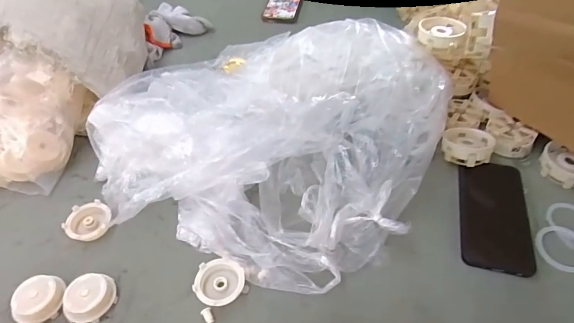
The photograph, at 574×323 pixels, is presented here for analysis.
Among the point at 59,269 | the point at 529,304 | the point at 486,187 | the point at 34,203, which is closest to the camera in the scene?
the point at 529,304

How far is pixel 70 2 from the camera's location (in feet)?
2.018

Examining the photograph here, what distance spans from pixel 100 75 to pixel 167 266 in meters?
0.319

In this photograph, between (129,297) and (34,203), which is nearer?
(129,297)

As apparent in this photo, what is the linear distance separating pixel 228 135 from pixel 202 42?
1.555 feet

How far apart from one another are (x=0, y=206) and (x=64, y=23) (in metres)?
0.282

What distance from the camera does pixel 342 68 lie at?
57.0cm

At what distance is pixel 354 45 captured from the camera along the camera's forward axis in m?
0.585

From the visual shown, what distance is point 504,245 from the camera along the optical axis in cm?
50.8

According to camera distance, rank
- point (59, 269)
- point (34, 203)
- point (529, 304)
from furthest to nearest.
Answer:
point (34, 203) → point (59, 269) → point (529, 304)

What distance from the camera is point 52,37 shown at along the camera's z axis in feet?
1.820

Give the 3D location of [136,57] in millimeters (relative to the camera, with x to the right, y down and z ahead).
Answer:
(-258, -177, 650)

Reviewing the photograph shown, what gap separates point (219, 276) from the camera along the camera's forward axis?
43.3 cm

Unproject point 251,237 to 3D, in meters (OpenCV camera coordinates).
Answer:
(-0.043, 0.091, 0.453)

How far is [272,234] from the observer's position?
0.443m

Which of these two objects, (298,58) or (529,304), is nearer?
(529,304)

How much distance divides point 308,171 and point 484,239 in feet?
0.966

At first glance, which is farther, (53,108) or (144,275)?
(53,108)

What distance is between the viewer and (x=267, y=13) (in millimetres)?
843

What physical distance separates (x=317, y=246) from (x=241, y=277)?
92 mm

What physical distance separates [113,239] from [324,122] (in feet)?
1.000

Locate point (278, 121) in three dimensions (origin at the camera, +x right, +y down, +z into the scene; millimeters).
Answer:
(-10, -46, 435)

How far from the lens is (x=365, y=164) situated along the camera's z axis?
1.470 ft
